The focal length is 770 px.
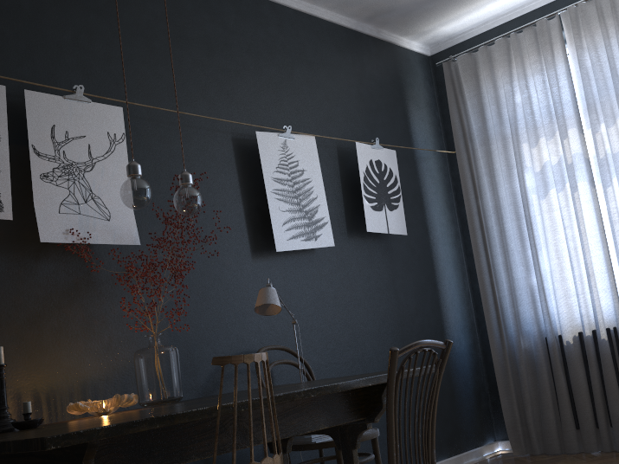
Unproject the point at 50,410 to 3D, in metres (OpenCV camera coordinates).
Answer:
(-1.02, 0.71, 3.10)

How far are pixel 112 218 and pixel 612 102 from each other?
3.06m

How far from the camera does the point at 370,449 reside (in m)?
4.37

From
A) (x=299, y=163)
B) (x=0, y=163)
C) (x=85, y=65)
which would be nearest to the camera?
(x=0, y=163)

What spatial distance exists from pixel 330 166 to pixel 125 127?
141cm

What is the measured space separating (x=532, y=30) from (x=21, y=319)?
11.9 feet

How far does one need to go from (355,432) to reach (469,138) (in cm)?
294

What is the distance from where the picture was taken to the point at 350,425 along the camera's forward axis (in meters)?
2.96

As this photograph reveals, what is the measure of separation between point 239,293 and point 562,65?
8.54 ft

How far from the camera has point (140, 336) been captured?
11.4 ft

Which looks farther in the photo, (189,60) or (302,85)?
(302,85)

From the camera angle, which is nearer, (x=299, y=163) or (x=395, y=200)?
(x=299, y=163)

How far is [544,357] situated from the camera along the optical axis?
4883mm

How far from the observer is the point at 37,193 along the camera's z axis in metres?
3.16

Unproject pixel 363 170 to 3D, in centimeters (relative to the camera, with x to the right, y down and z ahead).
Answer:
(33, -37, 470)

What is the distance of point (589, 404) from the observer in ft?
15.3

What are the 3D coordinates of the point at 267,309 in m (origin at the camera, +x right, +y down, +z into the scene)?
(-0.18, 0.34, 3.37)

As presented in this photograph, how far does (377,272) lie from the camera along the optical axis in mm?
4760

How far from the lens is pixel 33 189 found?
3157 millimetres

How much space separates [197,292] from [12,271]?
0.90m

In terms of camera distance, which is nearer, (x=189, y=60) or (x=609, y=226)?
(x=189, y=60)

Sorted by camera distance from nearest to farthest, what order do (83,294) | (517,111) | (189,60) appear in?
(83,294) → (189,60) → (517,111)

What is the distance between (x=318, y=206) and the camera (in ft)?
14.3
